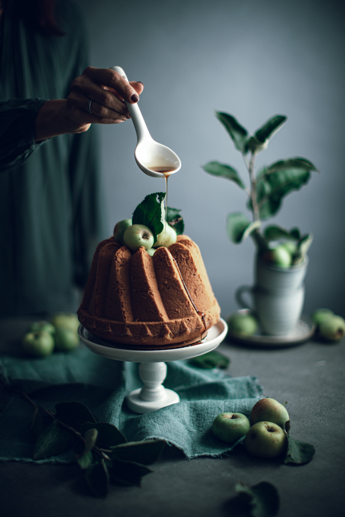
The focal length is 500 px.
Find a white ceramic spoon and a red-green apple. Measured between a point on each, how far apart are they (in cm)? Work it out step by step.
White ceramic spoon: at (148, 147), depth ~ 74.3 cm
Red-green apple: at (266, 440), depth ~ 66.3 cm
Offset across the image ~ 43.9 cm
Depth offset = 74.3 - 66.3 = 8.0 cm
Distance = sqrt(offset across the image**2 + depth offset**2) = sqrt(43.9**2 + 8.0**2) = 44.6 cm
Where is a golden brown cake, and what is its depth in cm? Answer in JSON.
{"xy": [148, 295], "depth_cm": 72.4}
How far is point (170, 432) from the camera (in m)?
0.697
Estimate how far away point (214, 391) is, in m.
0.840
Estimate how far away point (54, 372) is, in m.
0.933
